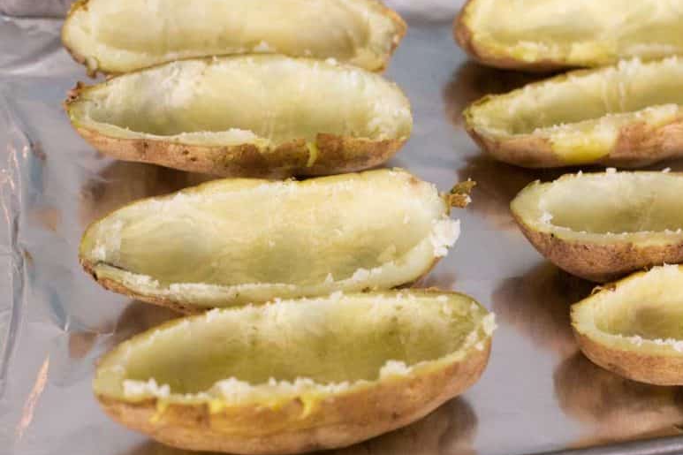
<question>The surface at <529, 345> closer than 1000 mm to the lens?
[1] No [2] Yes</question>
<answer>2</answer>
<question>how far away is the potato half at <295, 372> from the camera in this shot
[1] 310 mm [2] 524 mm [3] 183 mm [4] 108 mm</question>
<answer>2</answer>
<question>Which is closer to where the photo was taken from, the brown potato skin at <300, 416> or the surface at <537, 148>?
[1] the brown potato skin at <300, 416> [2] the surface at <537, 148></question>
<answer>1</answer>
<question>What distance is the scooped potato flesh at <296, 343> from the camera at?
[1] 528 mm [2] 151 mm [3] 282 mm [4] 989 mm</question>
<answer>1</answer>
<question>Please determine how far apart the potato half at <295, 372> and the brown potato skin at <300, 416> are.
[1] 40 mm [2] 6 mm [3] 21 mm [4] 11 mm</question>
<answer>1</answer>
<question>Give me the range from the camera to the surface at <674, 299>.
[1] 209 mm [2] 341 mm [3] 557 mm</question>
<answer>3</answer>
